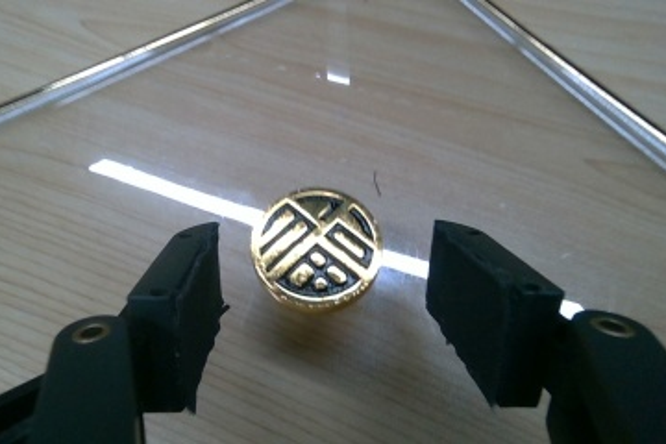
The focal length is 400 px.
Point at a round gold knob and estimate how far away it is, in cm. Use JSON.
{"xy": [315, 235], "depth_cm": 11.2}
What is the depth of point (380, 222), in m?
0.14
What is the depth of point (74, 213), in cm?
14.2
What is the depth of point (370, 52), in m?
0.17
